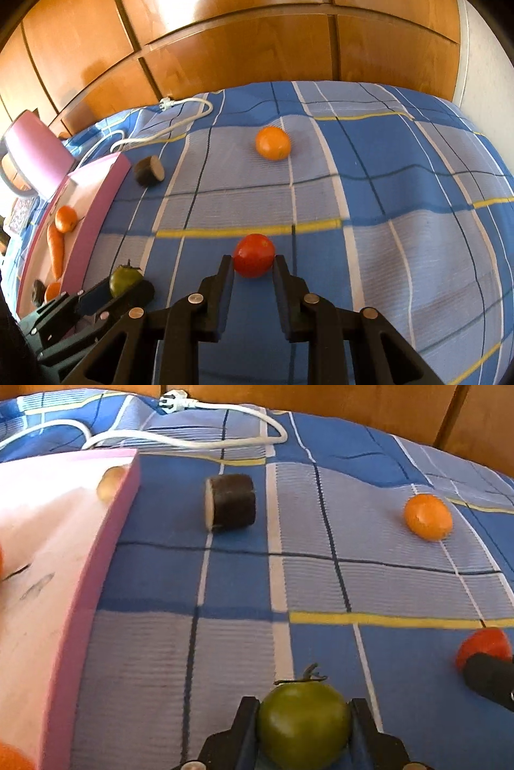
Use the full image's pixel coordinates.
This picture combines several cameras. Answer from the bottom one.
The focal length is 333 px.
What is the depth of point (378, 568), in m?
0.203
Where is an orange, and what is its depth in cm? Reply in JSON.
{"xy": [429, 517], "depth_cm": 22.3}
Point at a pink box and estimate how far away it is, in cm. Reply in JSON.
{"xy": [90, 615], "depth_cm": 12.9}
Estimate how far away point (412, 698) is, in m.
0.147
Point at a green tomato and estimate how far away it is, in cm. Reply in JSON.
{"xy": [303, 733], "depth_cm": 10.2}
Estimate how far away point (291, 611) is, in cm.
16.7
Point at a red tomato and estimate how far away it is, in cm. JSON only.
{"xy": [483, 646], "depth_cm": 14.8}
